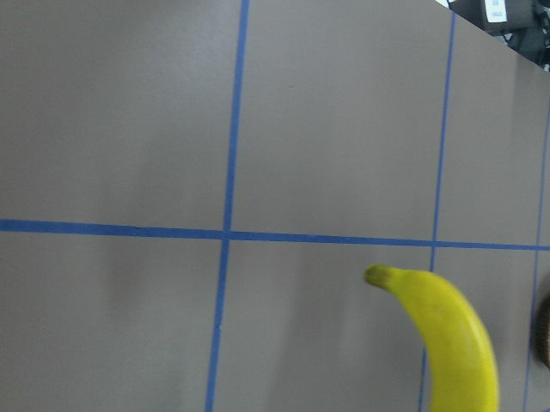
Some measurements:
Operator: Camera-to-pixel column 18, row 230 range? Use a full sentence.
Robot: Pixel column 18, row 230 has a depth from the camera of 33.4 cm.
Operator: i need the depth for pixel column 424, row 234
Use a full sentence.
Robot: The distance from the camera to pixel column 424, row 234 is 65.7 cm.
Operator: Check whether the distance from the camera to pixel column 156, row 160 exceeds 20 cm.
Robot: Yes
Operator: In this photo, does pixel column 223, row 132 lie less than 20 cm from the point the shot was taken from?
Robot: No
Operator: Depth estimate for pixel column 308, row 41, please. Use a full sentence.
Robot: Pixel column 308, row 41 lies at roughly 50.5 cm from the camera.
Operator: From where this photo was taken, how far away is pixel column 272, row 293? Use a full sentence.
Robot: By my estimate, pixel column 272, row 293 is 48.5 cm from the camera.
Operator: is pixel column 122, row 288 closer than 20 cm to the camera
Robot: No
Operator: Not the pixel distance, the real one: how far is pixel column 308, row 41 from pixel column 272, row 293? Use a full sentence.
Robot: Going straight from pixel column 308, row 41 to pixel column 272, row 293 covers 31.9 cm.
